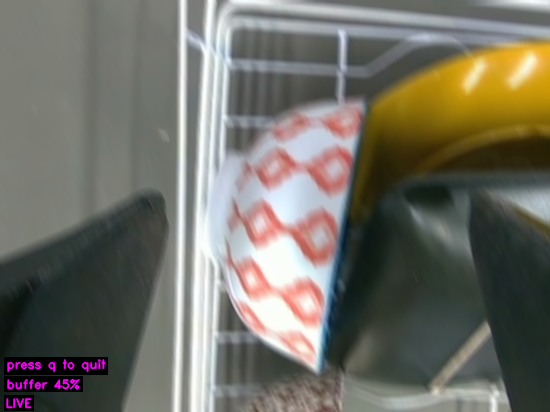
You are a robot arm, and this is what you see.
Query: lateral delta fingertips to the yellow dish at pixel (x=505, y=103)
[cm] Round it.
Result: right by 7 cm
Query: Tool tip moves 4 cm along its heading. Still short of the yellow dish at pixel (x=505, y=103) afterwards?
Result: yes
